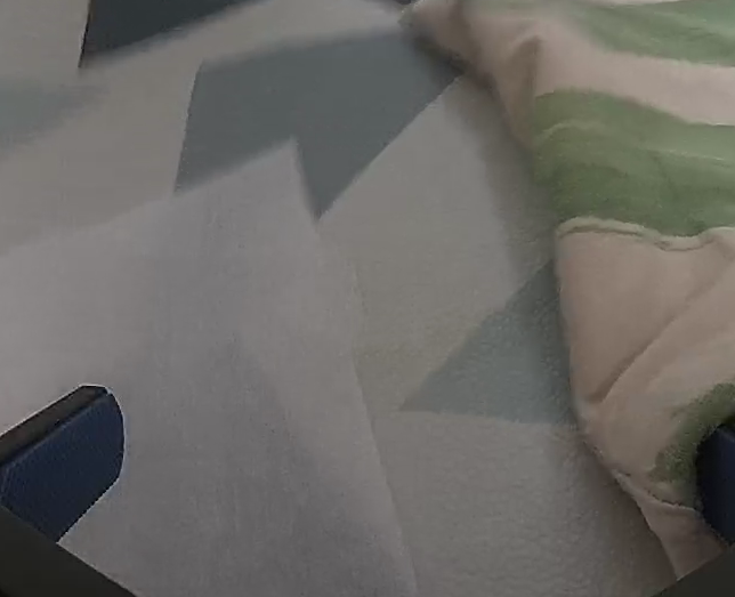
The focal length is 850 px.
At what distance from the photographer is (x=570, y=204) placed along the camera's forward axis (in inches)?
7.50

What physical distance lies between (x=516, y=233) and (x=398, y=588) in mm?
96

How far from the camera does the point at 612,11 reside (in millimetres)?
238

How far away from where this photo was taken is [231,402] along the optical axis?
0.651ft

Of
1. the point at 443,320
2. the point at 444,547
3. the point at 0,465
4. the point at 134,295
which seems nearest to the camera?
the point at 0,465

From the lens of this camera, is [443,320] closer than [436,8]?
Yes

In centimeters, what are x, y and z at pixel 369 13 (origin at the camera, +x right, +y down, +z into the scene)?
(0.0, -10.5, 30.0)

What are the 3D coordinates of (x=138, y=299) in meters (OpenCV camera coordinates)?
(-0.063, 0.001, 0.230)

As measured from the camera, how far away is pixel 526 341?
0.189 meters

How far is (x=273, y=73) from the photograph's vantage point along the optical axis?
287mm

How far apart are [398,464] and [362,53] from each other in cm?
15.9

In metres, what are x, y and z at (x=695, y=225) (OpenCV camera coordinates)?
(0.073, -0.015, 0.179)

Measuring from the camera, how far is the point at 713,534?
0.436 ft

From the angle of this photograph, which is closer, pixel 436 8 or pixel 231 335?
pixel 231 335

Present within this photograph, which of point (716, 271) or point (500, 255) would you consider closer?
point (716, 271)

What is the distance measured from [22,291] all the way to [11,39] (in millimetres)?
157

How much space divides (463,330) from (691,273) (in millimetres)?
53

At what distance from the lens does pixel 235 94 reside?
285mm

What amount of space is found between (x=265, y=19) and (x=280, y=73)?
1.66 inches

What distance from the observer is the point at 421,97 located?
0.257 m

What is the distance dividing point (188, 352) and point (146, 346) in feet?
0.046

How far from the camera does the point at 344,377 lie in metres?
0.195

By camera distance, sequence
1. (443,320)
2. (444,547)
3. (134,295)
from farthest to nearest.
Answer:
(134,295) > (443,320) > (444,547)
